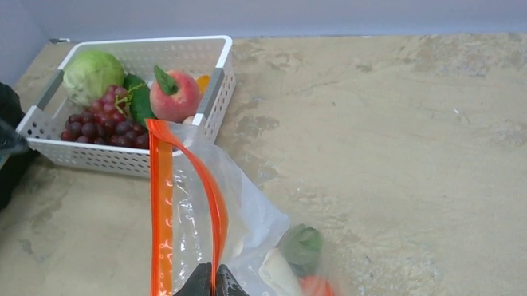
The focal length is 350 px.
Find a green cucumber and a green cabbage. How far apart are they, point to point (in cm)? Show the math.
Green cucumber: pixel (135, 85), depth ≈ 55.2 cm
Green cabbage: pixel (93, 71), depth ≈ 52.1 cm
Difference across the image ≈ 5.8 cm
Depth difference = 55.2 - 52.1 = 3.1 cm
Distance = √(difference across the image² + depth difference²) = √(5.8² + 3.1²) = 6.6 cm
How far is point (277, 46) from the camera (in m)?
0.572
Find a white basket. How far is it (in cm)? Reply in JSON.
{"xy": [196, 55], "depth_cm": 52.9}
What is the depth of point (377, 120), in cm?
44.5
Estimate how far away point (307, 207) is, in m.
0.412
